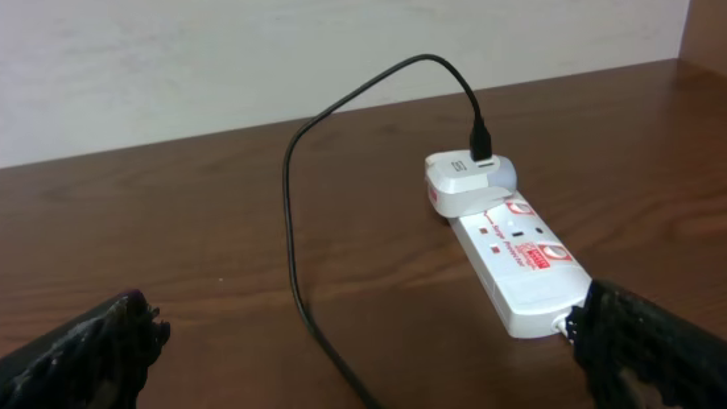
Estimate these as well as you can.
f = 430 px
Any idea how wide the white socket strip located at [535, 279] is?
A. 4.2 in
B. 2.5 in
B. 2.5 in
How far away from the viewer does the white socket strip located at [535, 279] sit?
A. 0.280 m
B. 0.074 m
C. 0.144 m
A. 0.280 m
